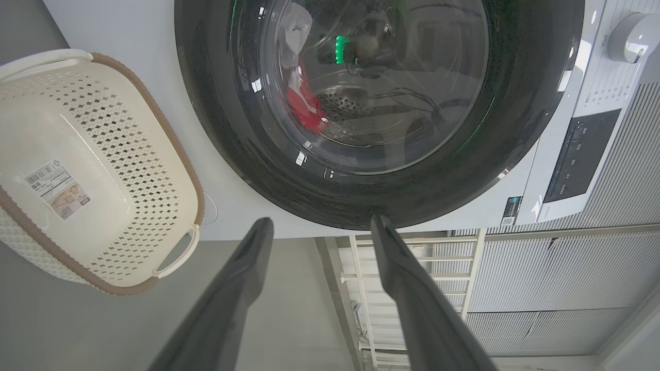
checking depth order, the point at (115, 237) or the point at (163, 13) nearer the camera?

the point at (163, 13)

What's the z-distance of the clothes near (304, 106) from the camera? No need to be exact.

44 centimetres

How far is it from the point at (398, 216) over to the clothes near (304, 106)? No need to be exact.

25 centimetres

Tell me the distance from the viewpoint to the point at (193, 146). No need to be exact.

45 centimetres

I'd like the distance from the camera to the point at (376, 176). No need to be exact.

45 centimetres

